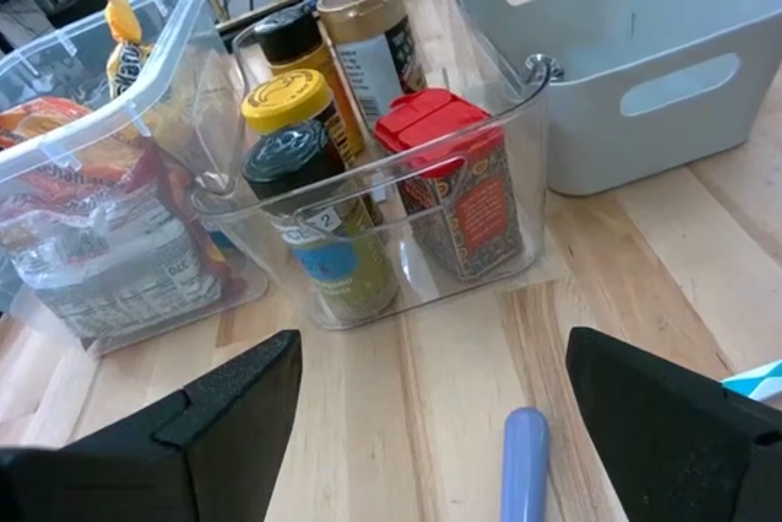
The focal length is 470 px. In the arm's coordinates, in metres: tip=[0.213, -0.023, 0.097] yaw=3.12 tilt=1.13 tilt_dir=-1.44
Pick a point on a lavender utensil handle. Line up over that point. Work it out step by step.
Lavender utensil handle: at (526, 450)
Going straight down, the gripper lands at: (500, 494)
Offset right in the image ≈ 0.013 m
Offset up in the image ≈ 0.014 m
Image right, in the arm's axes = (cos(yaw), sin(yaw)) = (cos(3.12), sin(3.12)) = (-1.000, 0.022)
Image up, in the arm's axes = (-sin(yaw), cos(yaw)) = (-0.022, -1.000)
Move = offset right * image right + offset up * image up = 0.013 * (-1.000, 0.022) + 0.014 * (-0.022, -1.000) = (-0.013, -0.014) m
New position = tip + move = (0.213, -0.023) + (-0.013, -0.014) = (0.200, -0.037) m
Distance to move = sqrt((-0.013)^2 + (-0.014)^2) = 0.019 m
Lined up before the move (within 0.02 m)? 0.019 < 0.02, so yes
